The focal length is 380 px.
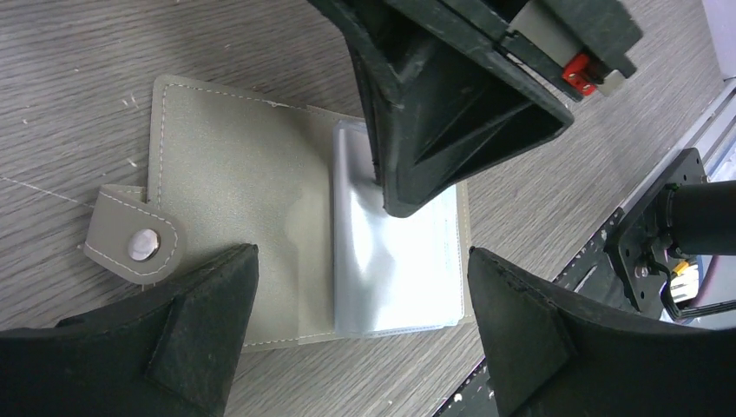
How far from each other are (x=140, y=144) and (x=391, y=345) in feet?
0.463

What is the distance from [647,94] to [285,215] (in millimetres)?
377

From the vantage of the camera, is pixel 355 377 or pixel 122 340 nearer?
pixel 122 340

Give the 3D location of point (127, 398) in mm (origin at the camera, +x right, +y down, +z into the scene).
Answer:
(-45, 35, 69)

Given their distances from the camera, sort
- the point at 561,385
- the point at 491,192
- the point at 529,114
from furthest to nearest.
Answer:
1. the point at 491,192
2. the point at 529,114
3. the point at 561,385

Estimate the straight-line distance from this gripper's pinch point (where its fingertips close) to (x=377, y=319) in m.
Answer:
0.037

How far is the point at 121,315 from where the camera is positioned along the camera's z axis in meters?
0.079

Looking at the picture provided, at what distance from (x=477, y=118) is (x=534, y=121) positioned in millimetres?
21

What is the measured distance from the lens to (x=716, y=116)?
447 mm

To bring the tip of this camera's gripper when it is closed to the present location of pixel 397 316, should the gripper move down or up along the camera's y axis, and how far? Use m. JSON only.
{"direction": "down", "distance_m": 0.031}

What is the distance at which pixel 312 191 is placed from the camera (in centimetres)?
17.0

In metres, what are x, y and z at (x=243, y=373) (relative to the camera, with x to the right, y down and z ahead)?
(-0.050, 0.065, 0.149)

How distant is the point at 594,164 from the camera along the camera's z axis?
296 mm

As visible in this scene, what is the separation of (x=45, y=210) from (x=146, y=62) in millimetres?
62

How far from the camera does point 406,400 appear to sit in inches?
7.43

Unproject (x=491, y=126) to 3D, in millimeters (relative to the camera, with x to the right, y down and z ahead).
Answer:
(40, -27, 121)

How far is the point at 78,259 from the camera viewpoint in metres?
0.125

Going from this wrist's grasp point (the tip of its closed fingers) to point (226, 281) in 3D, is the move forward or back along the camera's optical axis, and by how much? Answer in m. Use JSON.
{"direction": "back", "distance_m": 0.033}

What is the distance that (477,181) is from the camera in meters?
0.226

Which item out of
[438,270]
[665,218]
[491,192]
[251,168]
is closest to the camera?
[251,168]

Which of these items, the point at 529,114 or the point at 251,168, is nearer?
the point at 529,114

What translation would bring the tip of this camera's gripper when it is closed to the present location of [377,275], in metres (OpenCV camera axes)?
(0.007, 0.012, 0.022)

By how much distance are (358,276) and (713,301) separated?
1.415 ft

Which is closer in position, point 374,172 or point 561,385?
point 561,385

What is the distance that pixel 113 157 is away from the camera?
0.132 metres

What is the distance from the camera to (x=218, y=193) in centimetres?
14.9

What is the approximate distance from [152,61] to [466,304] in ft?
0.629
